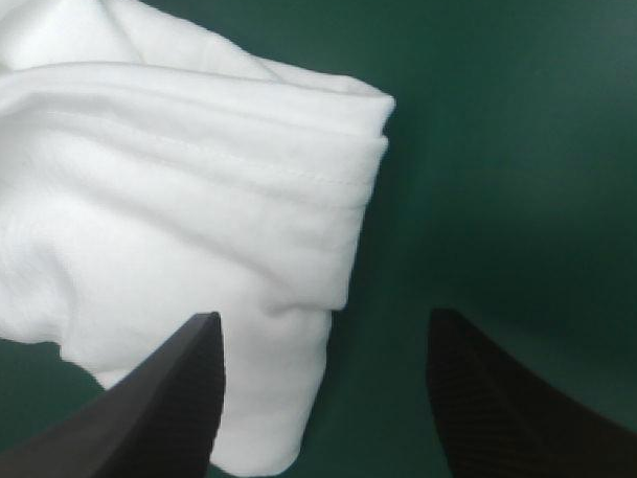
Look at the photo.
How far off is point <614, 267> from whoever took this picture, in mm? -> 126
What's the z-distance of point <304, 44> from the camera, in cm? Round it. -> 16
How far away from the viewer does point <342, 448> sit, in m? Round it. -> 0.18
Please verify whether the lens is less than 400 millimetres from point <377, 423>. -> yes
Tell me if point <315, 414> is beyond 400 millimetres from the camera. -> no
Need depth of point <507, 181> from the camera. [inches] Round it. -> 5
